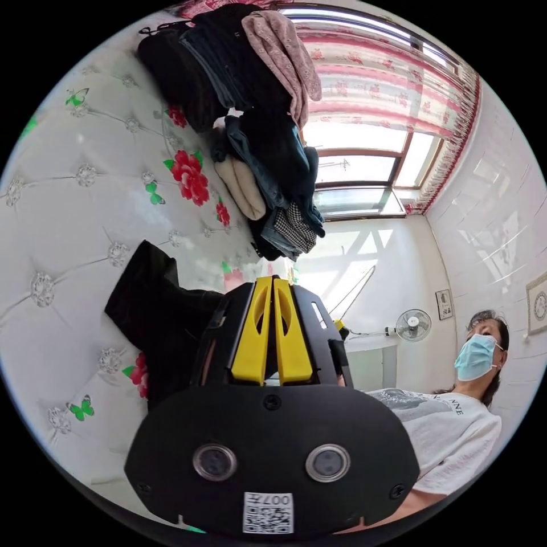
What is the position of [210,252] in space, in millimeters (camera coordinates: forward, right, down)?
(383, -162, -65)

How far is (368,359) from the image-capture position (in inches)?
71.29

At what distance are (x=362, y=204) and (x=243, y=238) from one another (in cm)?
245.8

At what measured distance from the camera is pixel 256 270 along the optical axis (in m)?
0.740

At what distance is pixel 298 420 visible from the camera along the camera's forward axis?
40mm

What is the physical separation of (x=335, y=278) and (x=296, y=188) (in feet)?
6.198

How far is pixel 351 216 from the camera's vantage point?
2019mm

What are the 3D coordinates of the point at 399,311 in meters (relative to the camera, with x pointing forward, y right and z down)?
(1.796, 1.734, 0.456)

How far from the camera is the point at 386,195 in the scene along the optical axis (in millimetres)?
2009

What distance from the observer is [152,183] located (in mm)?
201

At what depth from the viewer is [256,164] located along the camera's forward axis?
0.394 meters

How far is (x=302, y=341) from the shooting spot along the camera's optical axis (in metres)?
0.075

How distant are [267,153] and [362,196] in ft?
8.121

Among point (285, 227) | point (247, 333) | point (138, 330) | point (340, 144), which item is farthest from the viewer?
point (340, 144)

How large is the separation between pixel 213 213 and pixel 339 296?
2043 millimetres

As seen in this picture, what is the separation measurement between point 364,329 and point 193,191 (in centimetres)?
227.9

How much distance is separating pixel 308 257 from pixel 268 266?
148.1 cm

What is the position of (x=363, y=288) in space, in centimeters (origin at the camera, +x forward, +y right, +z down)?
(203.1, 124.1, 13.3)

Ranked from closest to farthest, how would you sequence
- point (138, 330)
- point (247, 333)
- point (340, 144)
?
1. point (247, 333)
2. point (138, 330)
3. point (340, 144)

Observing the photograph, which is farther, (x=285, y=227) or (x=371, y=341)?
(x=371, y=341)

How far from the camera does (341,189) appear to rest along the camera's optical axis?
212.2 cm

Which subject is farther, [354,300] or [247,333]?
[354,300]
